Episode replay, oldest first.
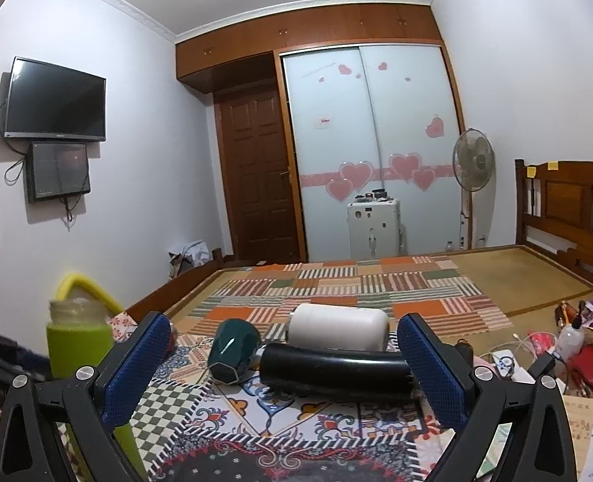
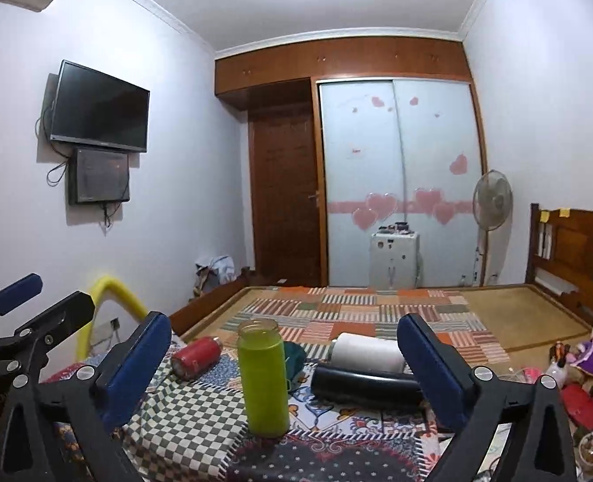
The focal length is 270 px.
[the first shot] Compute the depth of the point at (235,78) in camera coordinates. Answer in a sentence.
The point at (235,78) has a depth from the camera of 2.42 metres.

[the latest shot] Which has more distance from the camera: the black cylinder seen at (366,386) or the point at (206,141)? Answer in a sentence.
Out of the point at (206,141) and the black cylinder seen at (366,386), the one further from the camera is the point at (206,141).

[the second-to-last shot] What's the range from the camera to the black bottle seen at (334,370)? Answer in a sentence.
The distance between the lens and the black bottle seen at (334,370) is 0.27 metres.

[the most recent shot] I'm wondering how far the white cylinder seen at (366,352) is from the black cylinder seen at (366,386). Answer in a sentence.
Going straight from the black cylinder seen at (366,386) to the white cylinder seen at (366,352) covers 0.08 metres.

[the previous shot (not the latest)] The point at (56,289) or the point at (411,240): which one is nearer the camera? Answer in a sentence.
Between the point at (56,289) and the point at (411,240), the one that comes first in depth is the point at (56,289).

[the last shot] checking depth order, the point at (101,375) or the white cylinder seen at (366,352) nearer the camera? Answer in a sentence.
Depth-wise, of the point at (101,375) and the white cylinder seen at (366,352), the nearer is the point at (101,375).

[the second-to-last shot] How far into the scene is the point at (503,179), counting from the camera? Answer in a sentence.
The point at (503,179) sits 1.41 metres from the camera.

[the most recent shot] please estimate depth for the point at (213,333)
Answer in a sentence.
The point at (213,333) is at a depth of 1.05 metres.

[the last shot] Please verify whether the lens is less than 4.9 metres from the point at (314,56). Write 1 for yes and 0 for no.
1

